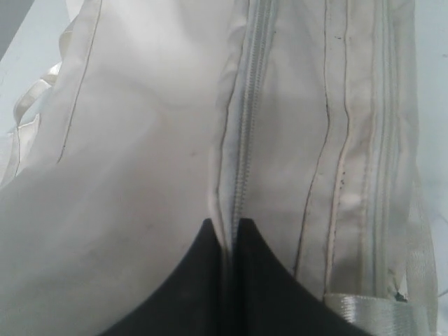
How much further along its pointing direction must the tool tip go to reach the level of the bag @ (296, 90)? around 3.4 inches
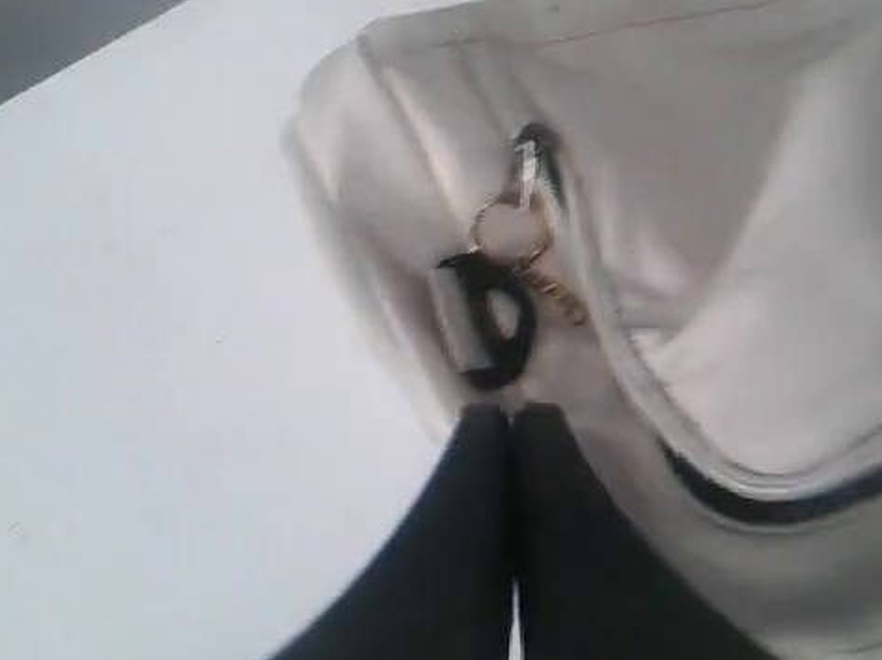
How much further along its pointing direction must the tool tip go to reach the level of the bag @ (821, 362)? around 6.0 inches
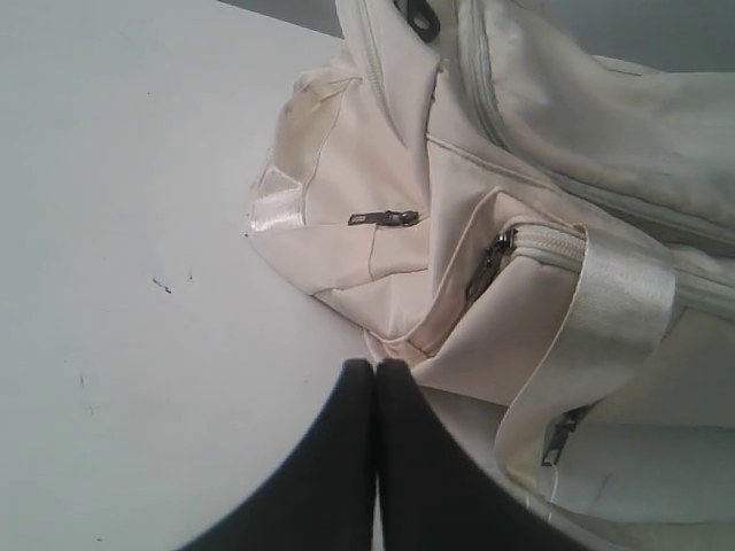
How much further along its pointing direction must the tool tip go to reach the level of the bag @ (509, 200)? around 4.5 inches
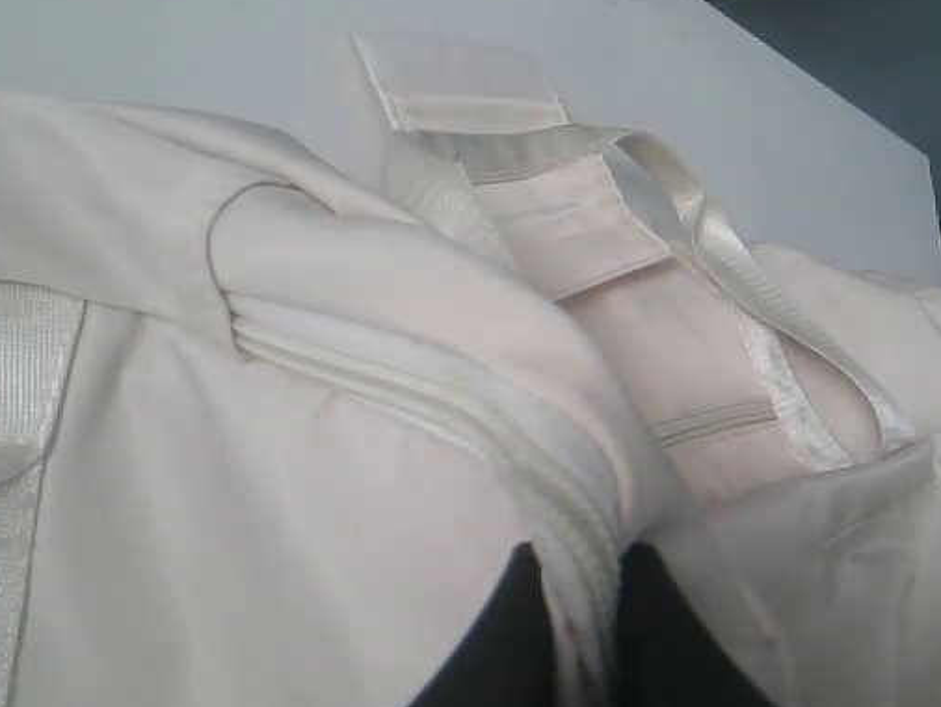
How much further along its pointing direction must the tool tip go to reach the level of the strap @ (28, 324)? around 3.6 inches
